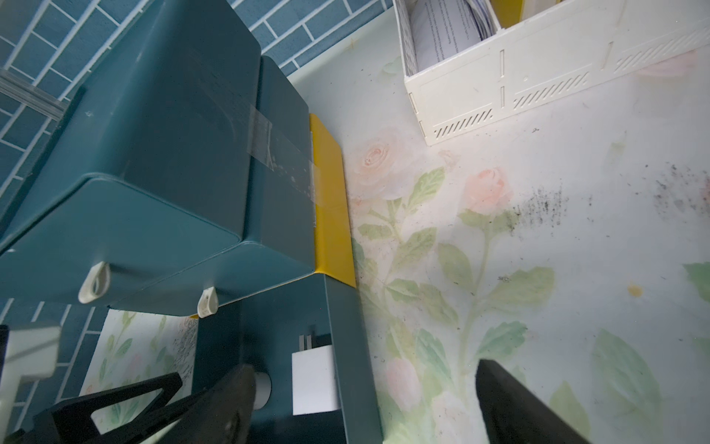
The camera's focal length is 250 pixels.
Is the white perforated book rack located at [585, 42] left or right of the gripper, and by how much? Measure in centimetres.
19.0 cm to the right

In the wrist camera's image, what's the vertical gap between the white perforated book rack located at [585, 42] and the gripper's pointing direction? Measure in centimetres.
12.5 cm up

